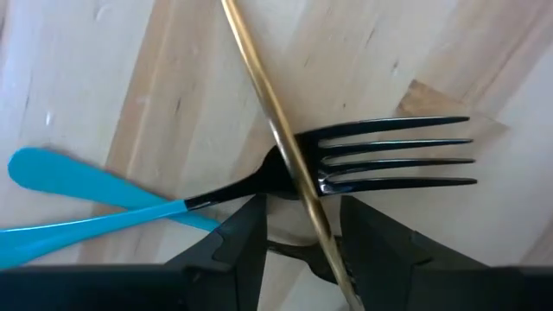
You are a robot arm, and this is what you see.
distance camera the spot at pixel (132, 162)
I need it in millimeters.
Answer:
around 106 mm
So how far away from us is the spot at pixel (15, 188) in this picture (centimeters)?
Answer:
around 11.2 cm
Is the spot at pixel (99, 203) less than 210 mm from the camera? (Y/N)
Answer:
Y
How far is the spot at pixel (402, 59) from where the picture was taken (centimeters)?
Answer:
around 9.0 cm
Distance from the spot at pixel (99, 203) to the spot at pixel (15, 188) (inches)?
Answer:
around 1.4 in
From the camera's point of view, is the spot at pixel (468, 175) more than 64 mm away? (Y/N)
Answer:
Y
